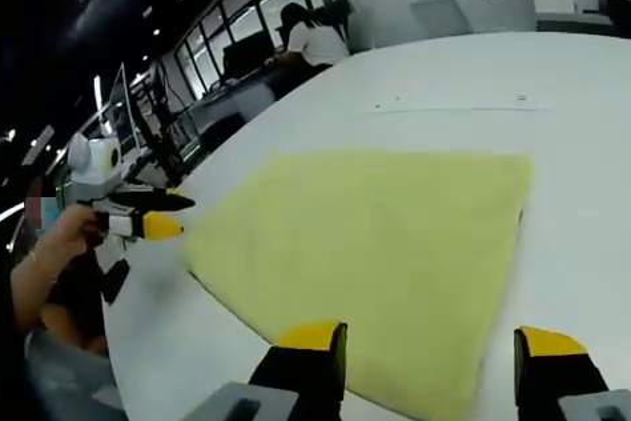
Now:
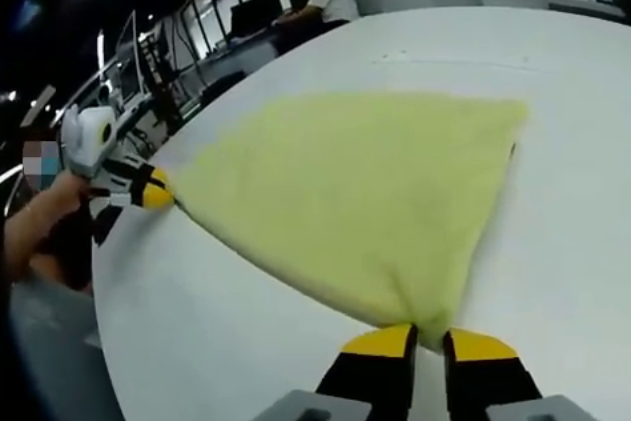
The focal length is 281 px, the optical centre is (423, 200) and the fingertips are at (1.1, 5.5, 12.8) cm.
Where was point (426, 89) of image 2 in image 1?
[425, 147]
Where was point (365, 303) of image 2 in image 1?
[383, 389]
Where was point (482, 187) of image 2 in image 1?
[493, 265]
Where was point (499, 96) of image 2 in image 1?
[501, 148]
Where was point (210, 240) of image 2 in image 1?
[226, 316]
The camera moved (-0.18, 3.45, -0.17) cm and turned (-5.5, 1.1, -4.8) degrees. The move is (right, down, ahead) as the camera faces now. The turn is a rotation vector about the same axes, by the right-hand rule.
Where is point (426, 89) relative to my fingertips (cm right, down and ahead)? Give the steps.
In image 1: (425, 147)
Lens distortion: too large to triangulate
Depth ≈ 30.4 cm
Right of the camera ≈ 0.4 cm
Down from the camera ≈ -12.7 cm
From the fingertips = (right, down, depth) - fingertips = (0.4, -12.7, 30.4) - (1.1, 5.5, 12.8) = (-0.7, -18.2, 17.6) cm
Would the fingertips close on that exact spot? no
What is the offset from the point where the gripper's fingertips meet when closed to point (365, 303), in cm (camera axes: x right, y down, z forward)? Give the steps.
In image 1: (383, 389)
Lens distortion: too large to triangulate
Depth ≈ 13.5 cm
Right of the camera ≈ -2.9 cm
Down from the camera ≈ 5.2 cm
From the fingertips = (right, down, depth) - fingertips = (-2.9, 5.2, 13.5) - (1.1, 5.5, 12.8) = (-4.0, -0.3, 0.7) cm
Would the fingertips close on that exact spot? maybe
